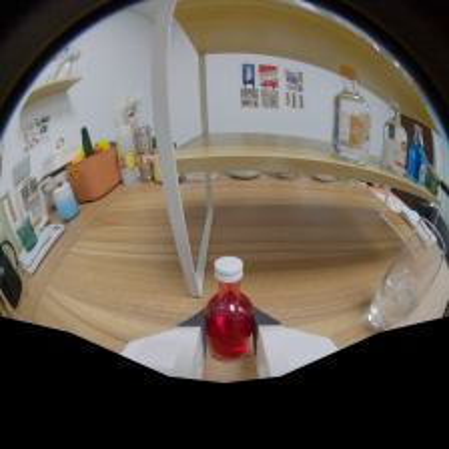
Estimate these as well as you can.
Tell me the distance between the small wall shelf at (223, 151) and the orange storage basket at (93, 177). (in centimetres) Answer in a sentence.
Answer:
The distance from the small wall shelf at (223, 151) to the orange storage basket at (93, 177) is 51cm.
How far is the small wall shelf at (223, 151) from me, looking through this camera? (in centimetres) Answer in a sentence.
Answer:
The z-distance from the camera to the small wall shelf at (223, 151) is 12cm.
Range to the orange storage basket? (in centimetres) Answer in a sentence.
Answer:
The orange storage basket is at a depth of 41cm.
